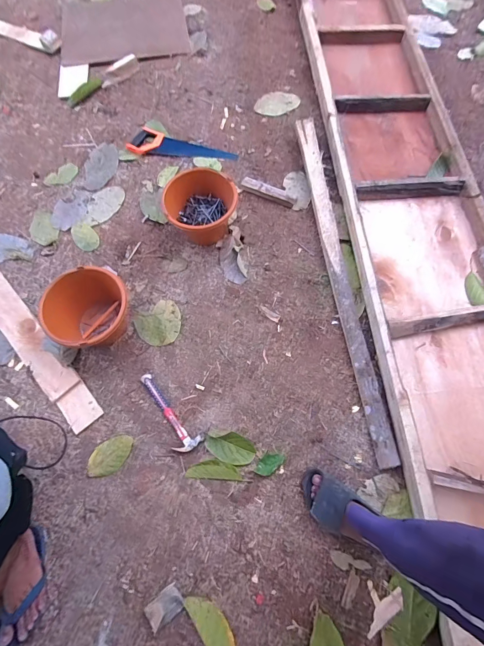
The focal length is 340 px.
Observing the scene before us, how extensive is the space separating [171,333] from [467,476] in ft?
3.106

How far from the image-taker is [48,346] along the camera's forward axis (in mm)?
1083

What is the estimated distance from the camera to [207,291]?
1.171 metres

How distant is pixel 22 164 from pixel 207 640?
1763 millimetres

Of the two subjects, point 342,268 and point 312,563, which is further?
point 342,268

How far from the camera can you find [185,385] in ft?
3.453

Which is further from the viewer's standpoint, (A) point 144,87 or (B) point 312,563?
(A) point 144,87

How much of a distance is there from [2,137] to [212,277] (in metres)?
1.168

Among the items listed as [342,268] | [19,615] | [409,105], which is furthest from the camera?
[409,105]

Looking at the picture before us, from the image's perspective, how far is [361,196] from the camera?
1.249m

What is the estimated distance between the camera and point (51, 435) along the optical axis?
1.000 m

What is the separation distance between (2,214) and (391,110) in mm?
1651

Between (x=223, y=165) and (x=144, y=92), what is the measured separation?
1.885ft

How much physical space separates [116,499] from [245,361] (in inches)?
21.15

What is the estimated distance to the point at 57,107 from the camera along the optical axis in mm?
1501

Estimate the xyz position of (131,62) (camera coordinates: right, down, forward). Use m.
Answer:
(-0.510, -1.200, 1.554)

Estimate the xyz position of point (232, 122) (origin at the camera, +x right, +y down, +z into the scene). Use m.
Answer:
(-0.042, -0.858, 1.445)

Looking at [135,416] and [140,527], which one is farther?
[135,416]

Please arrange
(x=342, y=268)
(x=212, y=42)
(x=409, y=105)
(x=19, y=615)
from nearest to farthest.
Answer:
(x=19, y=615), (x=342, y=268), (x=409, y=105), (x=212, y=42)

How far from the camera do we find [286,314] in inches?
44.86

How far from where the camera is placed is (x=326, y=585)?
86.6 cm

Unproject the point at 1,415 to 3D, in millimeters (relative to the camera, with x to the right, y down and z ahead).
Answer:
(-740, 284, 1036)

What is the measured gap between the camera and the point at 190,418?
101.3cm
